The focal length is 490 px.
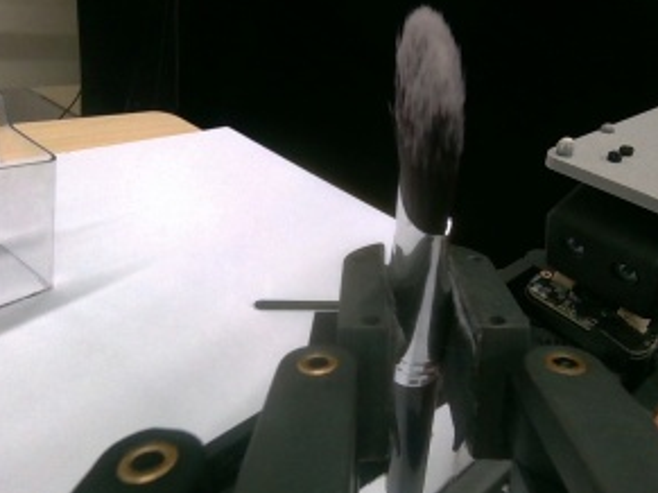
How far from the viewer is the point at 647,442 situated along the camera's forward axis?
0.051 meters

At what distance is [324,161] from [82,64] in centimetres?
64.5

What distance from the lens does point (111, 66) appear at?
1253mm

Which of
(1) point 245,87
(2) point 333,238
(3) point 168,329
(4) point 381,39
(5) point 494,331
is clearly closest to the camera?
(5) point 494,331

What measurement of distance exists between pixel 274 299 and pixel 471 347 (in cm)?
28.2

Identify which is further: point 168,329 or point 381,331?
point 168,329

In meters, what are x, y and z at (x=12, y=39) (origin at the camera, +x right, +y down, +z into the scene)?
(-0.841, -0.552, 1.381)

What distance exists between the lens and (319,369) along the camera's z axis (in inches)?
2.77

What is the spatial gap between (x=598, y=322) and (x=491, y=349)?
0.390ft

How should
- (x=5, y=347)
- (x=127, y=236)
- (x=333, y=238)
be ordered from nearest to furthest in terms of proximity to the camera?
(x=5, y=347)
(x=127, y=236)
(x=333, y=238)

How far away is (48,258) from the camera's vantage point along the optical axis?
0.288 m

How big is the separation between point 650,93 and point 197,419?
2.958 feet

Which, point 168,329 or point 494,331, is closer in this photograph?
point 494,331

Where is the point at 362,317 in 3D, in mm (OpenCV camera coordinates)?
(6, 11, 79)

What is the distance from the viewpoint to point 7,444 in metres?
0.218

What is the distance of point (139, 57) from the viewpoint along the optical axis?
1.252 meters

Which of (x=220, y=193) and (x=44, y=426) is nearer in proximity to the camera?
(x=44, y=426)

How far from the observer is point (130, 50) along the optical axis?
1240 mm

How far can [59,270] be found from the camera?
317 mm

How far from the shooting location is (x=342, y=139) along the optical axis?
109.1 cm

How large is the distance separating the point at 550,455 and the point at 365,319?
33 millimetres

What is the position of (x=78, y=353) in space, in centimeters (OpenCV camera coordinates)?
(-13.1, 5.7, 26.7)

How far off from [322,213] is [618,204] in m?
0.333
